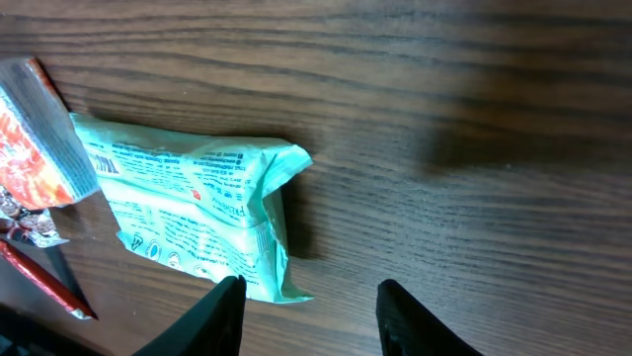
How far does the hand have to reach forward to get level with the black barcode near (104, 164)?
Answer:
approximately 6.3 cm
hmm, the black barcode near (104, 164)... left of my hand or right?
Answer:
left
